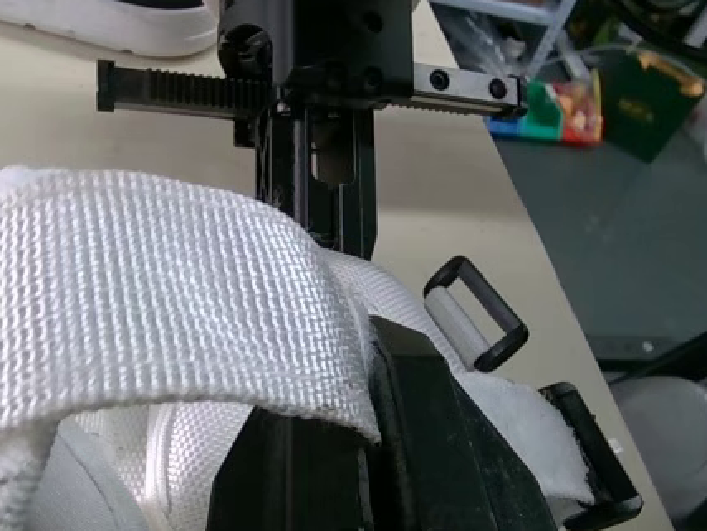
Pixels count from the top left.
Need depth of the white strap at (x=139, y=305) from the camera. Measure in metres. 0.059 m.
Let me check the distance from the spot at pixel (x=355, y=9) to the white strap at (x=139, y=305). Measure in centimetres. 12.2 cm.
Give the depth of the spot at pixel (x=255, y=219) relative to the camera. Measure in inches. 2.8 in.
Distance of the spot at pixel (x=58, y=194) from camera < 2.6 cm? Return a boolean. False
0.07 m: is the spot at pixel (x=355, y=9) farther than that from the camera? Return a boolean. True
